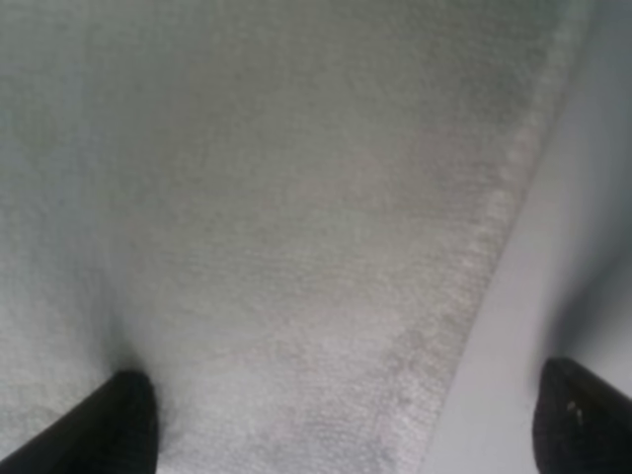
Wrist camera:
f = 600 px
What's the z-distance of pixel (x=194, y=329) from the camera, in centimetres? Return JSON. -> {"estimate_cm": 11.6}
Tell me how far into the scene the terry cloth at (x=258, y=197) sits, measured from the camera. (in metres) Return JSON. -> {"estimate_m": 0.104}
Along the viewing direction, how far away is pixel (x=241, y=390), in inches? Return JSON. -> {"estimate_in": 4.8}
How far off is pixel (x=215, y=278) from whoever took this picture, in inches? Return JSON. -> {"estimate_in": 4.4}
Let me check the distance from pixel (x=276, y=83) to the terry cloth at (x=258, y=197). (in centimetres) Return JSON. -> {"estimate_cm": 2.0}
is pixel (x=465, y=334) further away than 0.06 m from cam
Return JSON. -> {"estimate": true}
